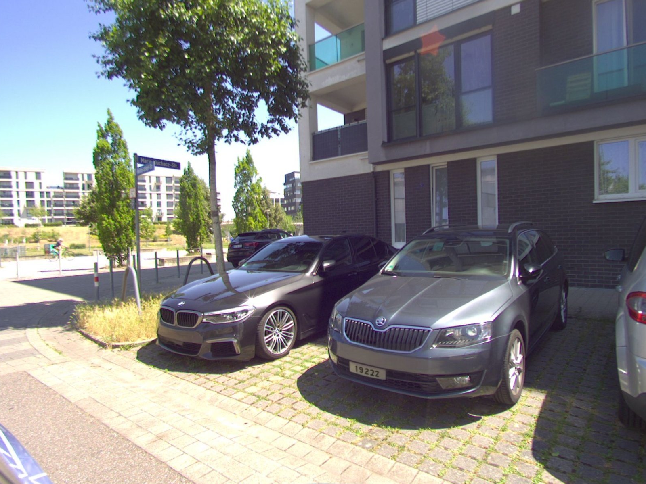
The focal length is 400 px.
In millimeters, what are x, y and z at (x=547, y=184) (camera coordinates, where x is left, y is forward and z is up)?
(-5006, 8932, 1247)

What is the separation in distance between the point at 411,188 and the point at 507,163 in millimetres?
2533

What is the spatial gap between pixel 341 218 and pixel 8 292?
10.4m

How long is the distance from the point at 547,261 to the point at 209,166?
6.11 meters

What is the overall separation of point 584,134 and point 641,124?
94 cm

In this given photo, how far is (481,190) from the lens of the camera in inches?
395

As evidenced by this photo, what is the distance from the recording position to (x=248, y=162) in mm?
27746

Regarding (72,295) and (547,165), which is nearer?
(547,165)

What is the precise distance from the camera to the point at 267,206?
52.8 metres

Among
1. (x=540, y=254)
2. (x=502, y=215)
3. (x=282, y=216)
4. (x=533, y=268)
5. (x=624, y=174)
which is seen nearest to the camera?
(x=533, y=268)

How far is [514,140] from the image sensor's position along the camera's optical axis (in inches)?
355

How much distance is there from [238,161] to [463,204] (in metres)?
20.2

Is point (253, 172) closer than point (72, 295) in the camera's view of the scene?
No

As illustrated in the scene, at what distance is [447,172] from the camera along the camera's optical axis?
35.2 ft

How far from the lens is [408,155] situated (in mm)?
10448

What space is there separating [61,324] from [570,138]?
428 inches

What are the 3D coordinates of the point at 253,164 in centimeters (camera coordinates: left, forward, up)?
(480, 2784, 518)

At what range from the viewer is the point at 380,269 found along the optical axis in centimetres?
493

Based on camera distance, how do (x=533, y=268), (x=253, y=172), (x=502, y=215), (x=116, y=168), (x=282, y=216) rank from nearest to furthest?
(x=533, y=268) < (x=502, y=215) < (x=116, y=168) < (x=253, y=172) < (x=282, y=216)

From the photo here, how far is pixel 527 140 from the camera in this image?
9055 mm

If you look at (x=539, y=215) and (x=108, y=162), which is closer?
(x=539, y=215)

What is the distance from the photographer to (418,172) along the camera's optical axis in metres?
10.9

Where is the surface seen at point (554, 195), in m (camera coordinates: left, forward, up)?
(-5.12, 8.87, 1.00)
